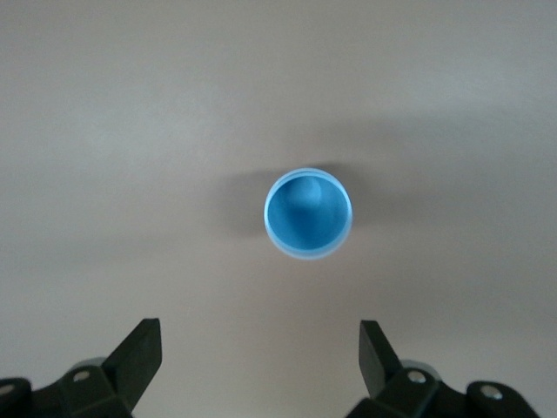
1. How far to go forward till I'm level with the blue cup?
0.229 m
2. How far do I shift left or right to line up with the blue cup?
0.041 m to the right
